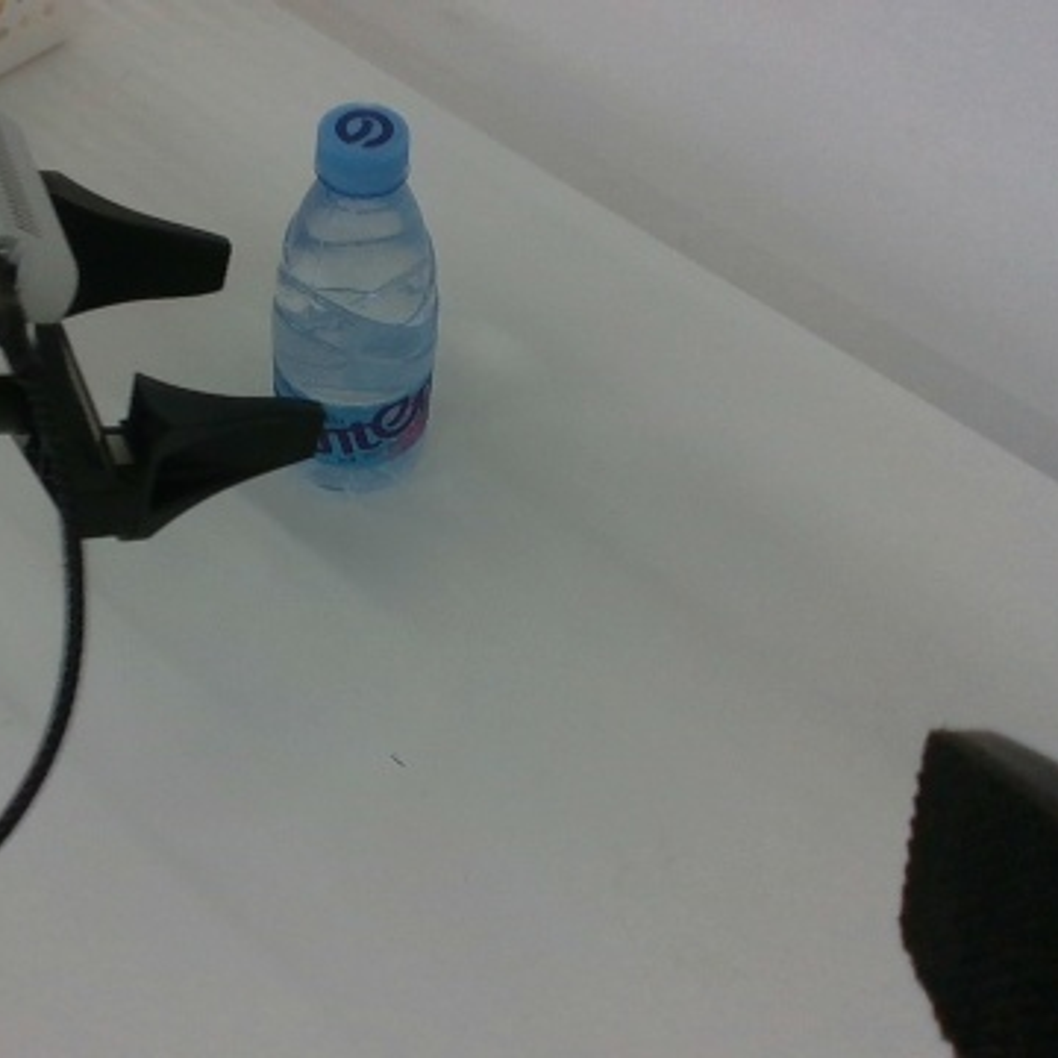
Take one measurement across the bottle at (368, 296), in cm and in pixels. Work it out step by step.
Real size ~ 6.1 cm
Opposite edges: (274, 296), (436, 296)
Size in the image = 436 - 274 = 162 px
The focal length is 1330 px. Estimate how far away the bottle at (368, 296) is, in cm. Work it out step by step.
Distance from the camera = focal length * real size / size in the image = 1330 * 6.1 / 162 = 50.1 cm
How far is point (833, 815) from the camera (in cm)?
50.3
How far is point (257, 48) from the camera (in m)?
0.735
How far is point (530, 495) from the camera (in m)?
0.581
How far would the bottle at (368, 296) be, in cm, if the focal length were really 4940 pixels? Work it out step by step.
Distance from the camera = focal length * real size / size in the image = 4940 * 6.1 / 162 = 186.0 cm
